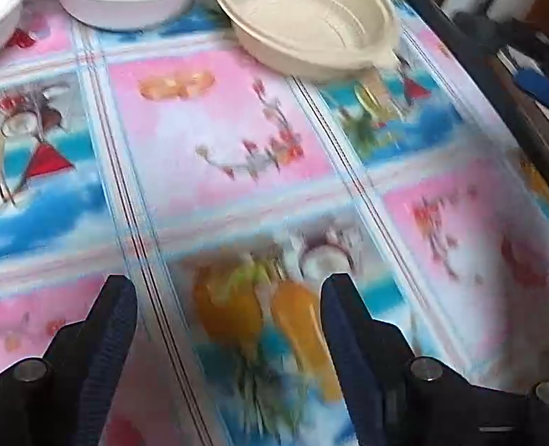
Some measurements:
Measured in 3D, the distance from the surface at [196, 273] to the surface at [492, 149] is 26.3 cm.
Checking the surface at [492, 149] against the surface at [355, 191], the one with less depth is the surface at [355, 191].
The photo places the surface at [187, 303] at a depth of 22.3 cm.
Measured point to point, the surface at [172, 116] and the surface at [0, 370] are 18.6 cm apart.
